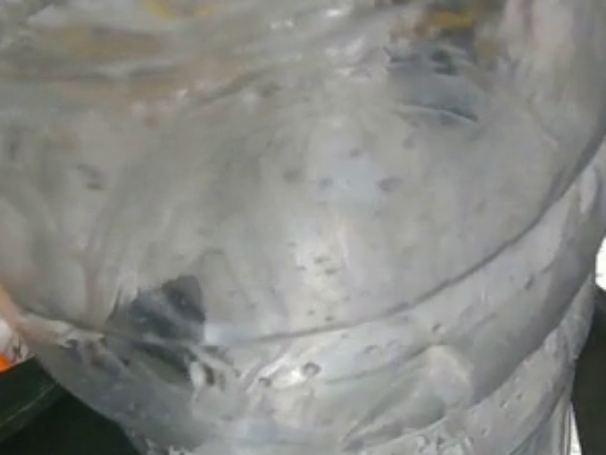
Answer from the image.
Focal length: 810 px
quick q: the surface at 387,365 under 3 cm from the cam?

No.

Please tell me the depth of the surface at 365,290 as seen from the camera. I need it in centimeters. No need to be exact.

6 cm.

Distance between the surface at 315,381 and the surface at 418,334 please
I need it in centimeters. No need to be exact.

1 cm.

How far does the surface at 418,334 lie from the point of view of this shot? I need it in centimeters. No need to be exact.

6 cm.

Find the distance between the surface at 315,381 and the camera. I need it in centimeters. No need to be exact.

6 cm.

Guess how far the surface at 358,435 is from the lens. I need it in centimeters. No need to be exact.

7 cm.

